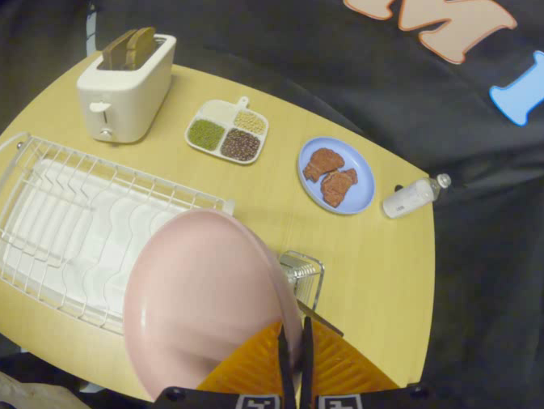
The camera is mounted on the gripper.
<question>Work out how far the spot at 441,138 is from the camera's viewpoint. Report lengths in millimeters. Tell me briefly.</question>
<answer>The estimated depth of the spot at 441,138 from the camera is 717 millimeters.</answer>
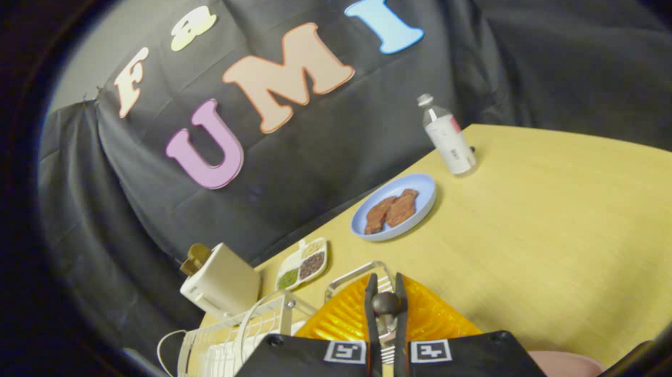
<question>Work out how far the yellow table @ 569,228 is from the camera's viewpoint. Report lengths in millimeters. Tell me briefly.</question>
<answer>The estimated depth of the yellow table @ 569,228 from the camera is 174 millimeters.</answer>
